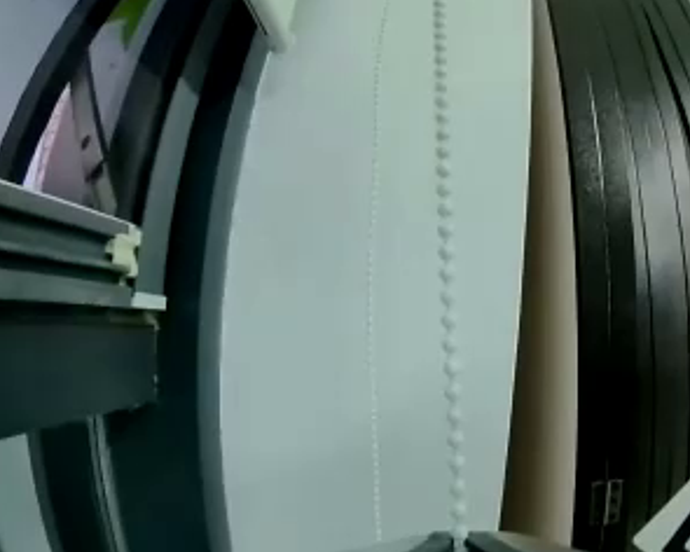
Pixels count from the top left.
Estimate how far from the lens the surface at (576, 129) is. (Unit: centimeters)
31.3 cm
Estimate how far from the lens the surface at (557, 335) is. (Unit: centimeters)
28.3 cm
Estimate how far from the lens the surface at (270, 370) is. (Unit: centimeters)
28.8 cm
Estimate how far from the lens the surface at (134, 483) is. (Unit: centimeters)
28.3 cm
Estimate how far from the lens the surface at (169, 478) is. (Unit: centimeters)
27.1 cm
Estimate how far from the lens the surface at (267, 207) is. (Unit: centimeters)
31.4 cm
